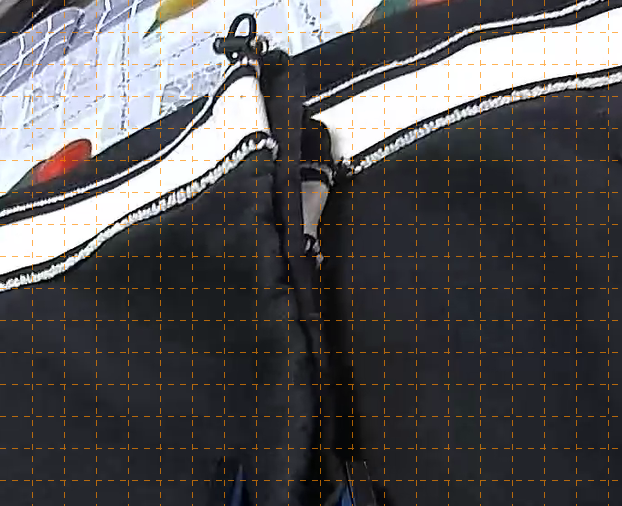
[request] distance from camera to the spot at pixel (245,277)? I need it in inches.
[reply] 7.0
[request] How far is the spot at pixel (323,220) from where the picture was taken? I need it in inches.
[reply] 7.2
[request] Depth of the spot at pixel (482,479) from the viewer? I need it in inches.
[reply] 4.6
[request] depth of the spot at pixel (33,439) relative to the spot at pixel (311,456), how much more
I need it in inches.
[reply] 1.6
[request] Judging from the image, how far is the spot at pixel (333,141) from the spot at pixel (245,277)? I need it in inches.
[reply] 2.6
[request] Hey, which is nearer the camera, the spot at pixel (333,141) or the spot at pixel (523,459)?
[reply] spot at pixel (523,459)
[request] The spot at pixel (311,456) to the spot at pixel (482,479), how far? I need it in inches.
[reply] 1.7
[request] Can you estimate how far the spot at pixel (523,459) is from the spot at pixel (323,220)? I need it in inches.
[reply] 4.0
